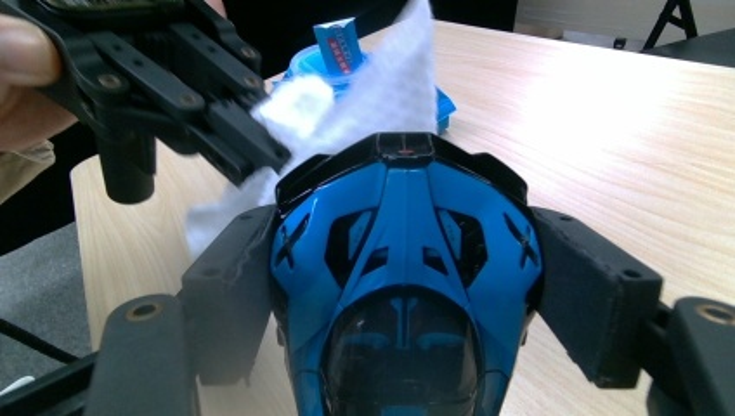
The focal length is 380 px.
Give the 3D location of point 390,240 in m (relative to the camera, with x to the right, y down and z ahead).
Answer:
(0.005, 0.006, 0.072)

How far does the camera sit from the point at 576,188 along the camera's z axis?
28.9cm

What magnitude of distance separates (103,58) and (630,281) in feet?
0.513

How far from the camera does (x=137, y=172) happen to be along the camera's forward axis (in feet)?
0.643

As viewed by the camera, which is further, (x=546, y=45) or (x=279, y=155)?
(x=546, y=45)

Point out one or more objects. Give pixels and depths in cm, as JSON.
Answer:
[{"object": "glossy blue toy car", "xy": [403, 286], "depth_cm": 7.2}, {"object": "wipe pack", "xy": [347, 59], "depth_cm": 35.1}]

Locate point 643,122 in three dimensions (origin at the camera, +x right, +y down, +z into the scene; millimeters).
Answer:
(248, -76, 334)

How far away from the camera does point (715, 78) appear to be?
361mm

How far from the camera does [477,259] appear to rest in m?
0.074

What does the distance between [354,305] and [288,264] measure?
15mm

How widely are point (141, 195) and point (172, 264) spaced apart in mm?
126

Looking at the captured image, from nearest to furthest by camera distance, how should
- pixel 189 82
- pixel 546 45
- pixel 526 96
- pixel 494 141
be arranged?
pixel 189 82 < pixel 494 141 < pixel 526 96 < pixel 546 45

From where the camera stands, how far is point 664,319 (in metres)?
0.066

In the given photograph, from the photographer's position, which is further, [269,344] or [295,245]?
[269,344]

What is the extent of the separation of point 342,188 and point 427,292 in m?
0.026

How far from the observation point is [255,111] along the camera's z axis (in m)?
0.125

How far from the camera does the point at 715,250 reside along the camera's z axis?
228 mm

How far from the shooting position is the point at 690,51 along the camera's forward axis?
0.863 m
